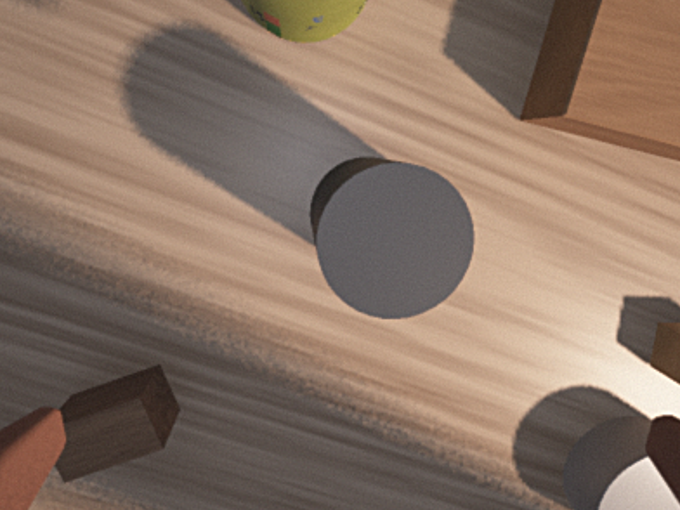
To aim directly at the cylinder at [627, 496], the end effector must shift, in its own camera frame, down.
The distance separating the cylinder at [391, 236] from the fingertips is three inches.
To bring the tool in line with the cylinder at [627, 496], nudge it right.
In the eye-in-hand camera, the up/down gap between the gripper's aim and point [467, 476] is five inches down.
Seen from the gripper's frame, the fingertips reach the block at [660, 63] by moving four inches right, two inches up and five inches forward.
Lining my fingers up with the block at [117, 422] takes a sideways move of three inches left.
